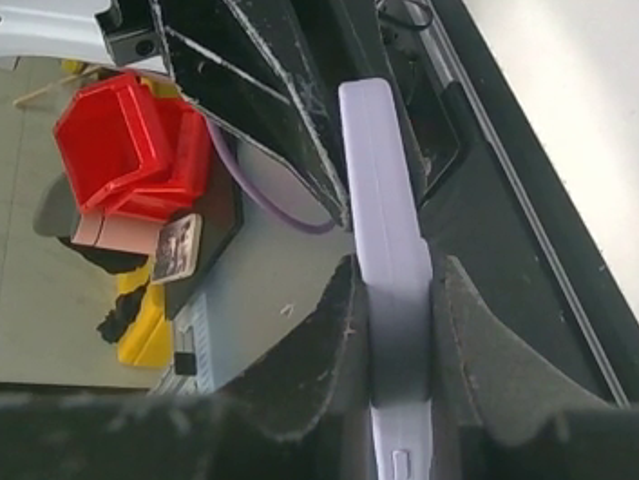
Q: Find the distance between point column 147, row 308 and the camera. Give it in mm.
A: Estimated at 2627 millimetres.
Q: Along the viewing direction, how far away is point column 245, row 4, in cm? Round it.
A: 17 centimetres.
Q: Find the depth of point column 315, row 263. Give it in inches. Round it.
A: Maybe 25 inches.
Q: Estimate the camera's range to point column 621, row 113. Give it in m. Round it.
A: Depth: 0.36 metres.
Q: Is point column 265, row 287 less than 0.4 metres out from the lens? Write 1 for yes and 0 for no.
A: 0
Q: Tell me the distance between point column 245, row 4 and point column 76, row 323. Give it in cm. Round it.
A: They're about 284 centimetres apart.
